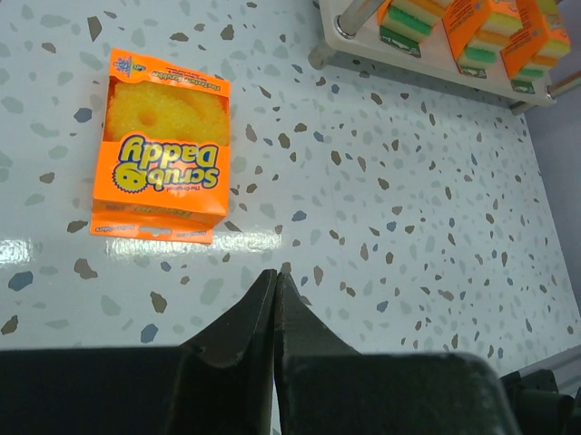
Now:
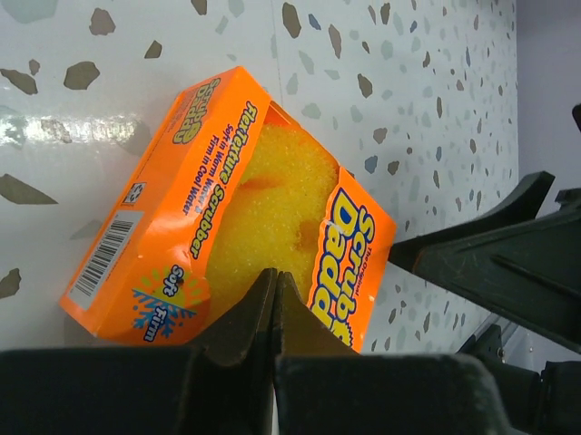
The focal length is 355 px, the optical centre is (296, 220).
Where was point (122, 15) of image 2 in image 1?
[265, 167]
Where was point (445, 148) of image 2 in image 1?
[457, 219]
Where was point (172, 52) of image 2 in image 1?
[283, 177]
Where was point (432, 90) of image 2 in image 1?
[440, 182]
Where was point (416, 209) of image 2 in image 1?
[433, 257]
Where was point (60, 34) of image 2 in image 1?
[246, 176]
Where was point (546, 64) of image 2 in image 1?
[563, 155]
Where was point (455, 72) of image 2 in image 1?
[461, 170]
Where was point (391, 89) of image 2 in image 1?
[404, 184]
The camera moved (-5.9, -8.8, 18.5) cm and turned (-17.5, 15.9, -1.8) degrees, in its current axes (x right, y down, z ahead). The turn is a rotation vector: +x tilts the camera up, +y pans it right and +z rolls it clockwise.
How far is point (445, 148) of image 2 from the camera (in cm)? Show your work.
In image 1: (457, 219)
Lens distortion: small
Corrected for the turn = (457, 219) rotated by (17.5, -15.9, 1.8) degrees = (355, 115)
Shift in x = 355 - 445 = -90 px
Pixels from centre = 355 - 296 = 59 px
Depth = (focal length · move right - pixels from centre · move ahead) / shift = (355 · (-5.9) - 59 · 18.5) / (-90) = (-2094.5 - 1091.5) / (-90) = -3186 / (-90) = 35.4 cm
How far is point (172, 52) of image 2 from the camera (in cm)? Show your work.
In image 1: (283, 177)
Lens distortion: small
Corrected for the turn = (283, 177) rotated by (17.5, -15.9, 1.8) degrees = (177, 50)
Shift in x = 177 - 172 = 5 px, too small to triangulate
Depth by eye ≈ 15.4 cm
